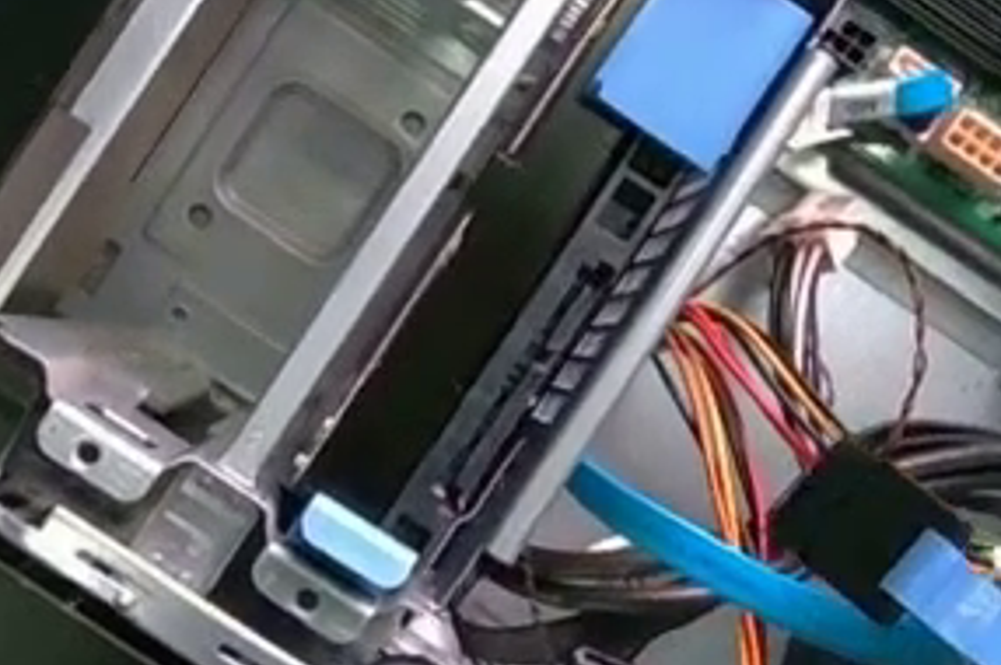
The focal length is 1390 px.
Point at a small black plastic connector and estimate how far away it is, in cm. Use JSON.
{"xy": [855, 509], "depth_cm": 14.4}
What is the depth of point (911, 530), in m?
0.14
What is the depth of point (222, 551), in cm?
19.4
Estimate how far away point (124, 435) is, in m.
0.20
